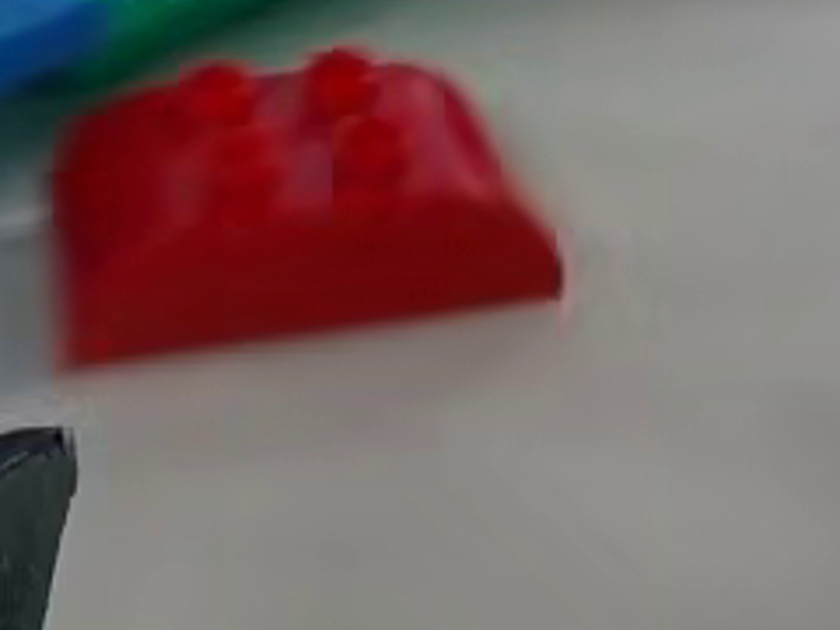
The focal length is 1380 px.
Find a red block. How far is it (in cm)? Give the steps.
Location: (299, 204)
Endpoints: (54, 229), (501, 164)
Size in pixels = √((501 − 54)² + (229 − 164)²) = 452 px
Real size ≈ 5.9 cm
Depth = focal length × real size ÷ size in pixels = 1380 × 5.9 ÷ 452 = 18.0 cm
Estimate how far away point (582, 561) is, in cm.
14.6
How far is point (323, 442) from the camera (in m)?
0.161
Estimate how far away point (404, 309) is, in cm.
17.7
